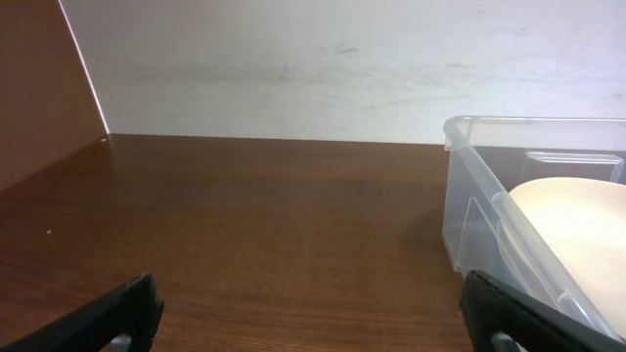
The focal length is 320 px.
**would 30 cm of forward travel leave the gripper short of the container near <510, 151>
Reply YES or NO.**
NO.

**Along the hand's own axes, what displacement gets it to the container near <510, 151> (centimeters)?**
Right by 21.1 cm, down by 5.2 cm and forward by 24.6 cm.

